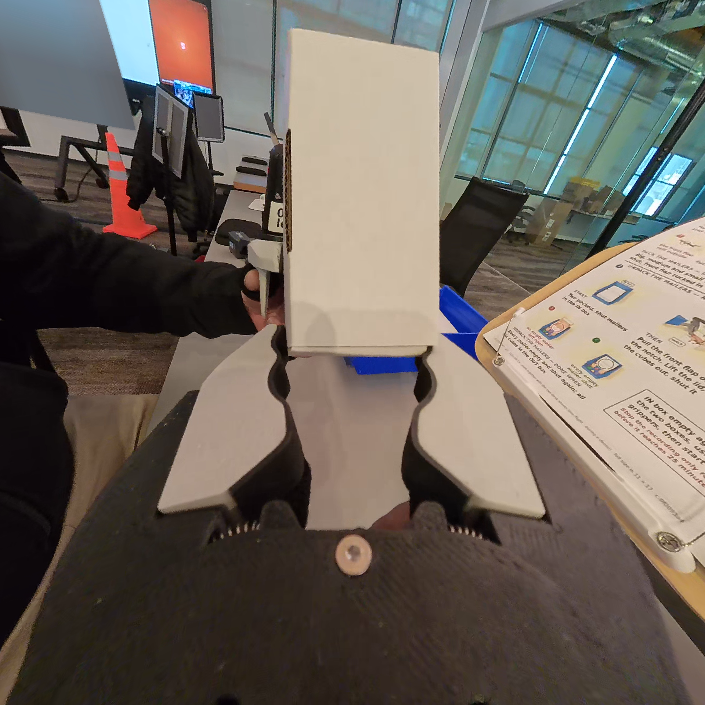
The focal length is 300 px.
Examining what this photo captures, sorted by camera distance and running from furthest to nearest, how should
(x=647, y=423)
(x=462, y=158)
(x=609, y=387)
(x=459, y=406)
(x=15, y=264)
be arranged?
(x=462, y=158) > (x=15, y=264) > (x=609, y=387) > (x=647, y=423) > (x=459, y=406)

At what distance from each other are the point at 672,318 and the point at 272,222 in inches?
15.94

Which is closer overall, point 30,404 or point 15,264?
point 30,404

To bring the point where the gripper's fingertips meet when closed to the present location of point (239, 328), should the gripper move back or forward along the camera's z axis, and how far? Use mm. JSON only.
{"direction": "forward", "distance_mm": 227}

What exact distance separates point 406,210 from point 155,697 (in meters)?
0.12

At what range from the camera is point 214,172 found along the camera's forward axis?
2695 millimetres

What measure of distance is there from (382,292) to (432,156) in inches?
2.02

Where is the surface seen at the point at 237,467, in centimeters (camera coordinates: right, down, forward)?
(-2.6, 2.6, 6.7)

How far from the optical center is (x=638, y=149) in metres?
4.62

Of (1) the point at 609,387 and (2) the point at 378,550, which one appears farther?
(1) the point at 609,387

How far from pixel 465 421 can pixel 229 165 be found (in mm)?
4891

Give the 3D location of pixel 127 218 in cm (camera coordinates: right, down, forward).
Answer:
(-188.6, -112.6, 248.1)

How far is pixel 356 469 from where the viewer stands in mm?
396

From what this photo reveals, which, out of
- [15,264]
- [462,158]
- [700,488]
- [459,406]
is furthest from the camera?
[462,158]

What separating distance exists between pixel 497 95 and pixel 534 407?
6.08 metres

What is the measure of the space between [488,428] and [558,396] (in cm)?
27.9

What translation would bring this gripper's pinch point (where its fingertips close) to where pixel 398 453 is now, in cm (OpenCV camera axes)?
(6.6, 15.6, 28.6)

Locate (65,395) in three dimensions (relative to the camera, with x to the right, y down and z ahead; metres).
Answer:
(-0.310, 0.046, 0.320)

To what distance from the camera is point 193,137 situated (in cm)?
157.8

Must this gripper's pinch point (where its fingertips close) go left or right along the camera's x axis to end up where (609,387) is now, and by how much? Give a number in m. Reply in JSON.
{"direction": "right", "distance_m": 0.242}

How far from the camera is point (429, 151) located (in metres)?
0.10

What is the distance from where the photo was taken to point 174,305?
1.200ft

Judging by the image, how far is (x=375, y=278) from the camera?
10.2cm

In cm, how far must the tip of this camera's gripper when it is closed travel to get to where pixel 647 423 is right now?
27.9

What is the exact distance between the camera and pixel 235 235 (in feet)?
2.91

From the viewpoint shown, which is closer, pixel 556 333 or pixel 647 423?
pixel 647 423

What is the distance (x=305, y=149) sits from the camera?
99 mm
